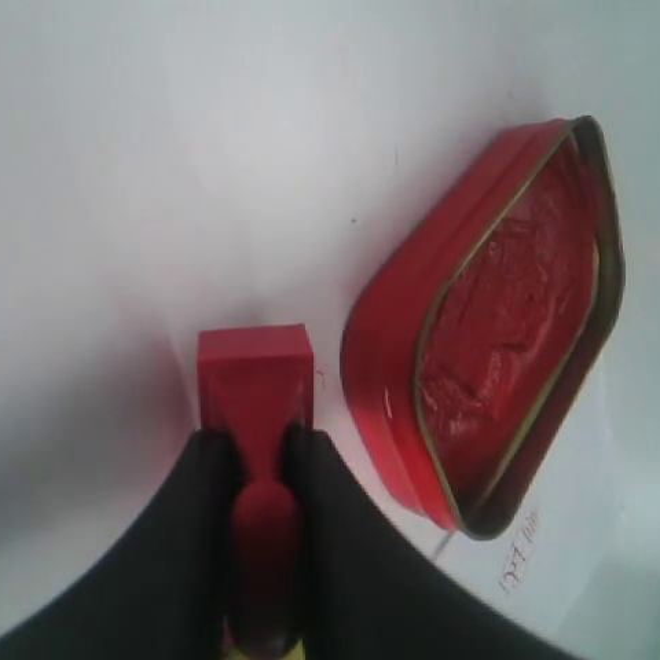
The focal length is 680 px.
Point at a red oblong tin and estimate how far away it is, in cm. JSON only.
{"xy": [527, 219], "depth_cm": 22.8}
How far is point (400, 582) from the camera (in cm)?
7.2
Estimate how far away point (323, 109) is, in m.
0.171
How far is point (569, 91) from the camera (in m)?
0.268
